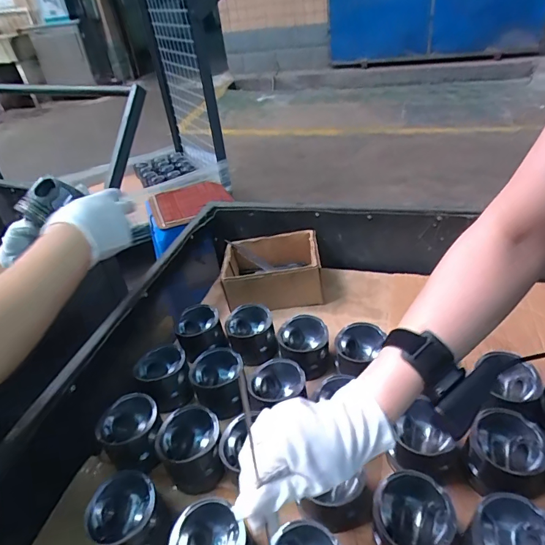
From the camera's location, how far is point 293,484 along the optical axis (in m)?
0.32

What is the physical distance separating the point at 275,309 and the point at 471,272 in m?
0.50

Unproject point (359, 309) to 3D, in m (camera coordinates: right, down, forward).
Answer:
(0.170, 0.073, 0.807)

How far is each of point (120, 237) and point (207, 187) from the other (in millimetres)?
1038

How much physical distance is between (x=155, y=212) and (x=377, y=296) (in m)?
0.86

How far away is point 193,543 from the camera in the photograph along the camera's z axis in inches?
18.42

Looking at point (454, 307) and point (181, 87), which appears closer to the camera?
point (454, 307)

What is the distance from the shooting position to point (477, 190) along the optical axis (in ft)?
6.92

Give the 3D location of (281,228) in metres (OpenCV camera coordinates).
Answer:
(0.019, -0.097, 0.894)

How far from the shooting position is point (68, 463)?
596 mm

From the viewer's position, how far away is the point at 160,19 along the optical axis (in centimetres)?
158.2

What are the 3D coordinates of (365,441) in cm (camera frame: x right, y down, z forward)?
(7.7, 14.0, 33.9)

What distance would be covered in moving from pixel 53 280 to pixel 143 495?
0.989 feet

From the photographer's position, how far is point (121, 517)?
513 mm

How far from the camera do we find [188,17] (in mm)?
1444

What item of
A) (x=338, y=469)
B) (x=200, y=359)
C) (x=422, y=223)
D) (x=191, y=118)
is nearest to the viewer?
(x=338, y=469)

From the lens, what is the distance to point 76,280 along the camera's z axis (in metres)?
0.49

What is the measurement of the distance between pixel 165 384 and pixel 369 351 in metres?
0.33

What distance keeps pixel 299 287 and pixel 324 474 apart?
0.50m

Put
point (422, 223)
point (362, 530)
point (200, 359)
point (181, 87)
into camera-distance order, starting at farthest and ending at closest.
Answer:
1. point (181, 87)
2. point (422, 223)
3. point (200, 359)
4. point (362, 530)

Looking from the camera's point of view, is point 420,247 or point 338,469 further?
point 420,247

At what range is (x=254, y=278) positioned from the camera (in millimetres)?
799
